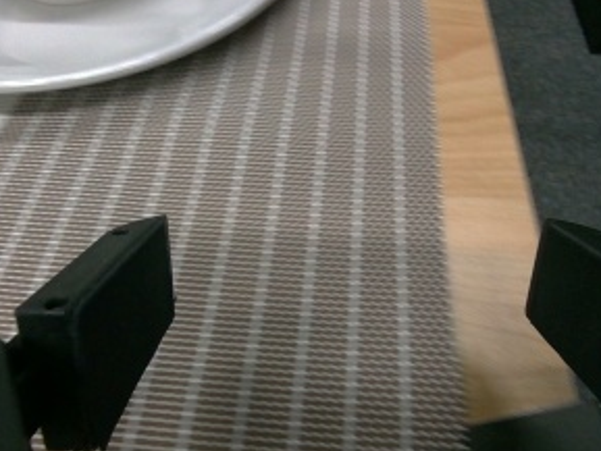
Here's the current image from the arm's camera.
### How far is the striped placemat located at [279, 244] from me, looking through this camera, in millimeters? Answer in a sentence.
It's about 132 mm away.

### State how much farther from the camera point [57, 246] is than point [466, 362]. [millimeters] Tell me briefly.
Around 21 mm deeper.

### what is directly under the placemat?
a light wooden table

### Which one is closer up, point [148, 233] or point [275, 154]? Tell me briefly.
Going with point [148, 233].

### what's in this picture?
A wrist-camera view of black gripper fingers over a striped woven placemat on a wooden table, with part of a white dish at the top left.

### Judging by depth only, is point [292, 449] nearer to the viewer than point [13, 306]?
Yes

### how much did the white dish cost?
can't tell from the photo

